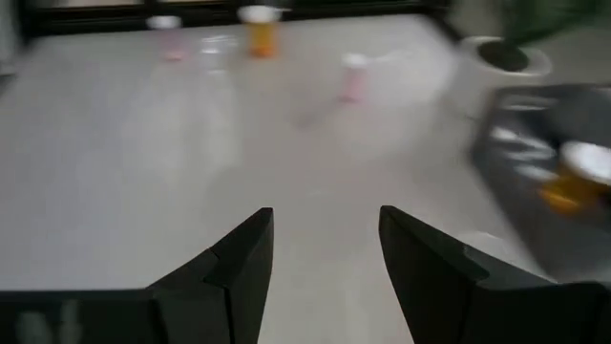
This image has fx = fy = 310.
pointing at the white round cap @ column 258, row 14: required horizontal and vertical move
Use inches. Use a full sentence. To point right at the white round cap @ column 258, row 14, I need to shift 3.2 inches left and 4.4 inches up.
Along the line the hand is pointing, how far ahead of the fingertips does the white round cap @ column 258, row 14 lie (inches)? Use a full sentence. The fingertips would draw even with the white round cap @ column 258, row 14 after a forward move of 16.8 inches.
